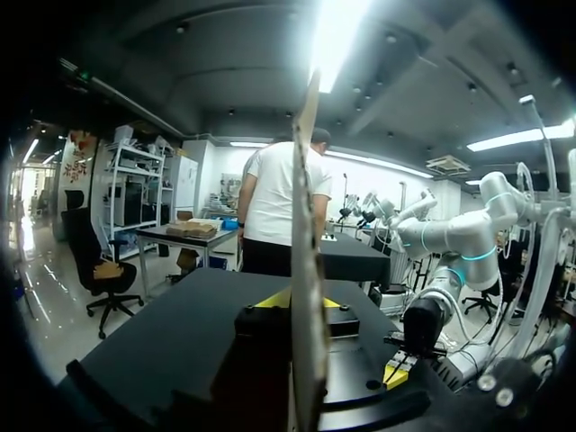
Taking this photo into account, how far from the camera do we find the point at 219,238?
4.933ft

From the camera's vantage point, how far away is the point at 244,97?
3.30 meters

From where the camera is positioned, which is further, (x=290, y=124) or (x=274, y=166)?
(x=290, y=124)

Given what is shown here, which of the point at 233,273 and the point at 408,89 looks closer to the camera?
the point at 233,273

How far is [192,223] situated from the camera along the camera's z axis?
1533 millimetres

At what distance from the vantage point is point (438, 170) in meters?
4.23

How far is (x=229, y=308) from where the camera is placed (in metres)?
0.48

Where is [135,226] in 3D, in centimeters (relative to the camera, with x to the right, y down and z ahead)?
(-246.7, 5.9, 212.4)

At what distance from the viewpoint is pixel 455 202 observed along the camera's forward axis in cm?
416.9

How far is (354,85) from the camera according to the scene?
2.62 m

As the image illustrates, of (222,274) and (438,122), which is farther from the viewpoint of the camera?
(438,122)

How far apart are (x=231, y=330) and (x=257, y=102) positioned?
4336 millimetres

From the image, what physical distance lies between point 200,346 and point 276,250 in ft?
2.40

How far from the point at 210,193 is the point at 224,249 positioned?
1824mm

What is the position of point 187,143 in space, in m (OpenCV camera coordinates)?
(-2.710, -1.967, 3.859)

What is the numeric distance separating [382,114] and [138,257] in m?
5.42

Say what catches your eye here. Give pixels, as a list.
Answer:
- cardboard [306, 271]

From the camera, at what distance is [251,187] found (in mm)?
1082
